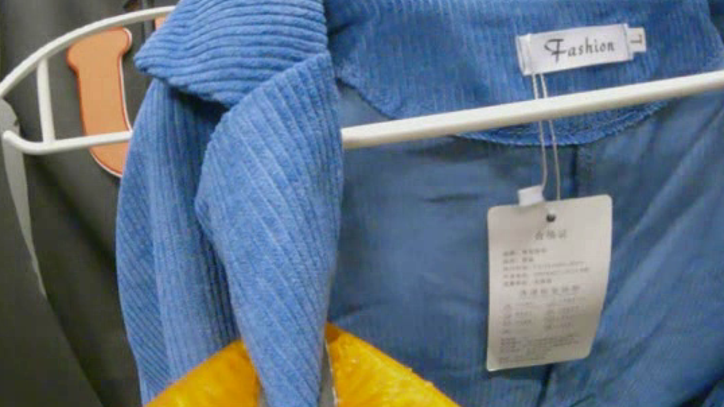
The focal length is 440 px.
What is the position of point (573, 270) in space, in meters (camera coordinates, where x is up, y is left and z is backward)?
(-0.031, -0.081, -0.150)

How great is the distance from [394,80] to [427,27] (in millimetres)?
24

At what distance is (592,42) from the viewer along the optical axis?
131 mm

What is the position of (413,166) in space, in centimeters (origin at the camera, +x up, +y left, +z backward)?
(1.5, -1.9, -15.2)

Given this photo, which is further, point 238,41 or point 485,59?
point 485,59

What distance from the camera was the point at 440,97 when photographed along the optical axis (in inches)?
5.64

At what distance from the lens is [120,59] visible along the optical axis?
0.584 meters

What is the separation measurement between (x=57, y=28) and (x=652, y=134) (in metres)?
0.862

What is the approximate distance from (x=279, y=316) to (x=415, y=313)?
75 millimetres

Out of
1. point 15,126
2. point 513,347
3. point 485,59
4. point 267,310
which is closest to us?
point 267,310

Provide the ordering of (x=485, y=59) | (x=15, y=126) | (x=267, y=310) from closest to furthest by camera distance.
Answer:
(x=267, y=310)
(x=485, y=59)
(x=15, y=126)

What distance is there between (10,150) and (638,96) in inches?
37.31

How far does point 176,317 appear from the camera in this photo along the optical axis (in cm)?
12.6

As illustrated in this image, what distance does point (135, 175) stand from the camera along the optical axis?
132 millimetres

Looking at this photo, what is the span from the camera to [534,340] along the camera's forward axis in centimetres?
16.0

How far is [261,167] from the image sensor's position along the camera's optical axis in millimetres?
102

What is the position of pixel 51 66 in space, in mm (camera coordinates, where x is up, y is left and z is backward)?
(269, 561, -596)

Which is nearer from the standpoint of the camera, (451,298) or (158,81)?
(158,81)

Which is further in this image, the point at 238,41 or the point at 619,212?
the point at 619,212

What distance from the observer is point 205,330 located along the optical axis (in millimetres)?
124

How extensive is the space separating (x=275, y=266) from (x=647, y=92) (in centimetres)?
13.2

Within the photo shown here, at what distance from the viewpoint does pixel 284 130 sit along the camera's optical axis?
10.2cm

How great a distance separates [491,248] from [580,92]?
71 millimetres
